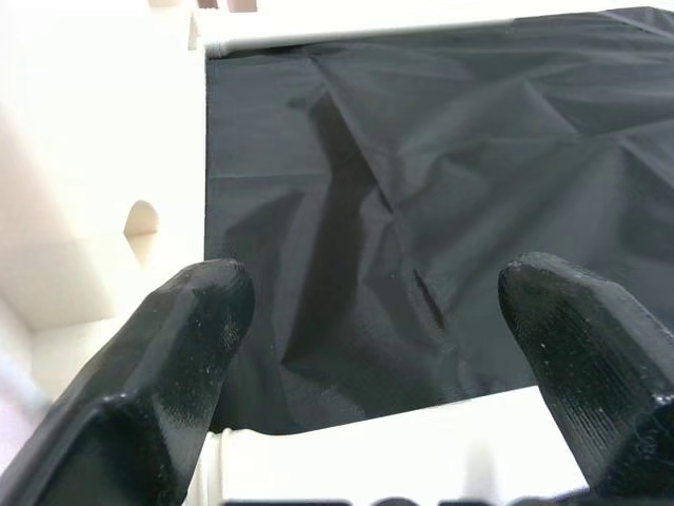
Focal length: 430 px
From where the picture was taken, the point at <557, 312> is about 8 cm away.
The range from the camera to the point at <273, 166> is 32 cm.
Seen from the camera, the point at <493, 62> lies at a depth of 49 cm.
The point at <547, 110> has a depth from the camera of 40 cm.
